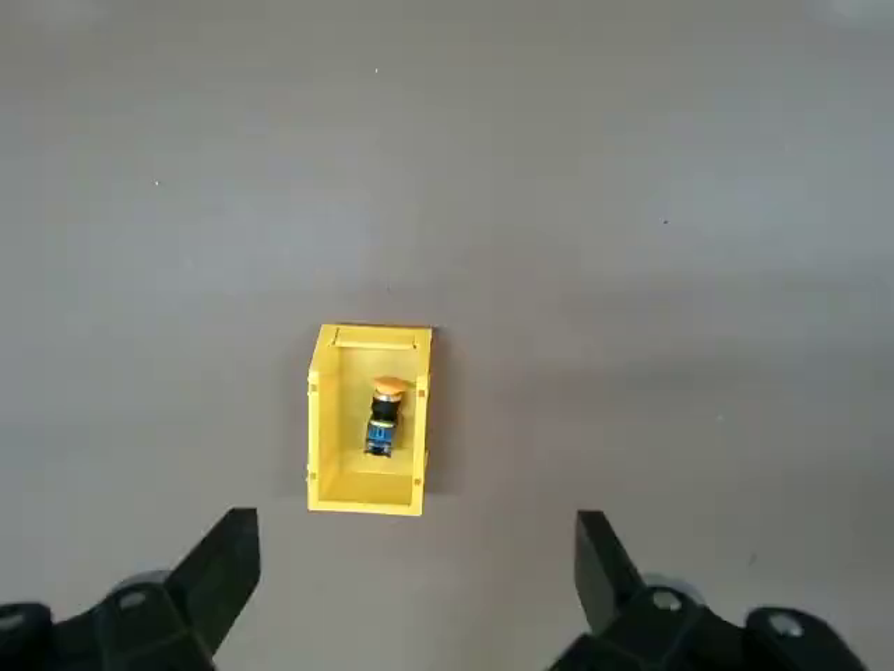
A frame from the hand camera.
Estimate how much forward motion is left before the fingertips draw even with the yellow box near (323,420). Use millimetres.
381
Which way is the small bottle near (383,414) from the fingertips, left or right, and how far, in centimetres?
left by 6.7
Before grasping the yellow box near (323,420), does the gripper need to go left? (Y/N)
Y
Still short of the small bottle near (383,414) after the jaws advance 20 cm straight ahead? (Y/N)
Y
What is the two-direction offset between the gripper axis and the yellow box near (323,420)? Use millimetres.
left by 125, down by 76
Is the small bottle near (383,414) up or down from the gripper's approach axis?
down
